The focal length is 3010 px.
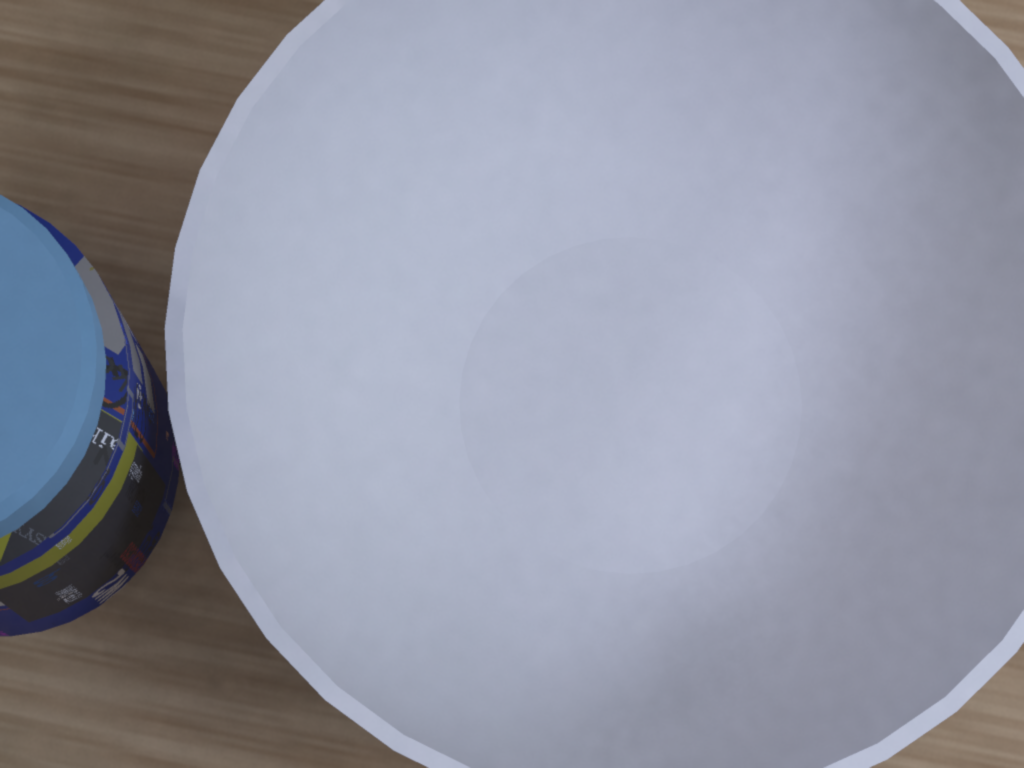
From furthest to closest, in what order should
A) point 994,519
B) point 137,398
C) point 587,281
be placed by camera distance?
point 587,281 → point 994,519 → point 137,398

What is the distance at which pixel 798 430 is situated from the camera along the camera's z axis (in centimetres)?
56.3

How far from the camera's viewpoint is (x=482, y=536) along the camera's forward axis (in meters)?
0.56

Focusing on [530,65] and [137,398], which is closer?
[137,398]

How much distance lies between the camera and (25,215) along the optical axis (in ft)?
1.54

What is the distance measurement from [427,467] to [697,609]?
0.06 m

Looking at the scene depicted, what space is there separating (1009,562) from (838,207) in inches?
3.17

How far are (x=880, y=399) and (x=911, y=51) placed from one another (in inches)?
2.64

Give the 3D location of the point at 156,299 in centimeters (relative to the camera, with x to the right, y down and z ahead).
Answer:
(-6.7, -1.6, 57.2)

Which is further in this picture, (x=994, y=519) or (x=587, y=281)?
(x=587, y=281)

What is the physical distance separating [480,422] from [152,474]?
0.07 metres

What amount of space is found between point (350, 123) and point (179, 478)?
0.249ft

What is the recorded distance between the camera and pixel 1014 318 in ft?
1.76

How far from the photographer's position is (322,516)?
54.0 cm

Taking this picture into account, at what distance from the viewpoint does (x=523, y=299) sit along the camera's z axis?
56.8cm

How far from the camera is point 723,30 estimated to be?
0.55 metres

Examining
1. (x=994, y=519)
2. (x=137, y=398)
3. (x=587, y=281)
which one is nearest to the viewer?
(x=137, y=398)

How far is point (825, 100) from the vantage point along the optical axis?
1.813 ft

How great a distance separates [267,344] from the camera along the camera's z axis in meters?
0.54

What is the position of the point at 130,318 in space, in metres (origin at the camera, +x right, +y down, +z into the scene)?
(-0.072, -0.012, 0.571)

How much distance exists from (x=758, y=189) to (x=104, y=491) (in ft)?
0.48

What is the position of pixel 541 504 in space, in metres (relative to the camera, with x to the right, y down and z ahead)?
(0.005, 0.022, 0.560)
